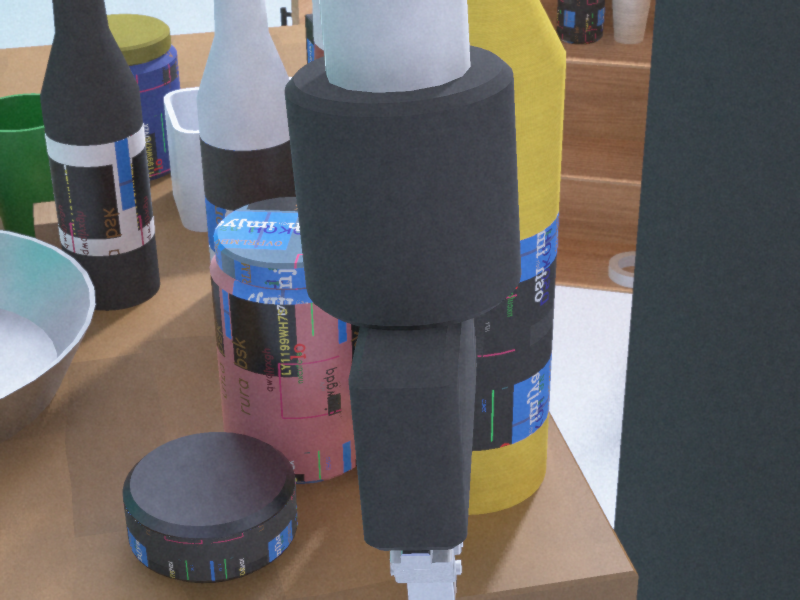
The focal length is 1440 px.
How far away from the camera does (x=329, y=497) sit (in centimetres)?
75.1

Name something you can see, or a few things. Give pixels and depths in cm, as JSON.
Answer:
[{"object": "jar", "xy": [280, 344], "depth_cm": 71.1}]

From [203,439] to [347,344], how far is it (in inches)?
3.55

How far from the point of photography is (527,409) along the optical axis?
718mm

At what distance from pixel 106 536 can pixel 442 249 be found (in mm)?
375

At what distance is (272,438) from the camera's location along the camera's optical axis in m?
0.741

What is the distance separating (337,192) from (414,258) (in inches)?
1.15

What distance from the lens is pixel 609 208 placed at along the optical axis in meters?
2.983

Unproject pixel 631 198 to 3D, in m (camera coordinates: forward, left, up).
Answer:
(2.960, -0.477, 0.209)

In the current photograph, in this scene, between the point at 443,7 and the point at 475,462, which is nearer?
the point at 443,7

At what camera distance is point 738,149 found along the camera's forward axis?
4.341 ft

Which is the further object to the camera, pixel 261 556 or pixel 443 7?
pixel 261 556

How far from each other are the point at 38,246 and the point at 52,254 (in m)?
0.014

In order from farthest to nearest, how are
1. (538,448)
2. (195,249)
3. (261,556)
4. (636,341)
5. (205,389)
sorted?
(636,341) > (195,249) > (205,389) > (538,448) > (261,556)

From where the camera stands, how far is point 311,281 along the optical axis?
0.439m

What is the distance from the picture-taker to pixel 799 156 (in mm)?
1205

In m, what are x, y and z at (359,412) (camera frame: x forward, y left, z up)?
(0.409, 0.012, -0.032)

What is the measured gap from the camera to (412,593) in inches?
18.96
